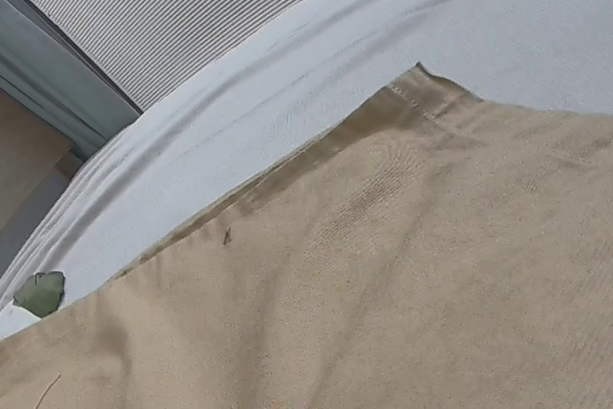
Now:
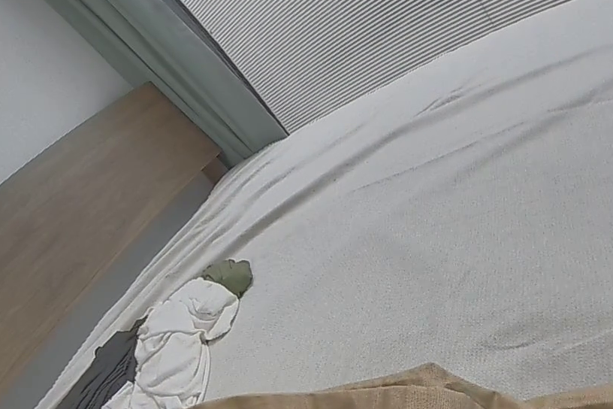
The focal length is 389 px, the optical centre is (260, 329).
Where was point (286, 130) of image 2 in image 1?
[141, 111]
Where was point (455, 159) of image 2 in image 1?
[284, 95]
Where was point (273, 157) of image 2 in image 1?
[122, 140]
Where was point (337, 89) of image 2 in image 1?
[189, 59]
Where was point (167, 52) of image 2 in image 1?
[0, 43]
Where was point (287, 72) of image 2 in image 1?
[133, 48]
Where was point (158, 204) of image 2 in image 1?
[6, 213]
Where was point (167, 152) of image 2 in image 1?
[12, 153]
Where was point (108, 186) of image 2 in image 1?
out of view
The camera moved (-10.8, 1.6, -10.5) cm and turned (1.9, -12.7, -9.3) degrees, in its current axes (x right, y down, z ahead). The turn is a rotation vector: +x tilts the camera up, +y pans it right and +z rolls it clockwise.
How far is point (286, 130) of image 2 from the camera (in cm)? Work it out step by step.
Match in image 1: (141, 111)
Lens distortion: too large to triangulate
Depth ≈ 132.4 cm
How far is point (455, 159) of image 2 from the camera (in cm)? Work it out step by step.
Match in image 1: (284, 95)
Lens distortion: too large to triangulate
Depth ≈ 40.3 cm
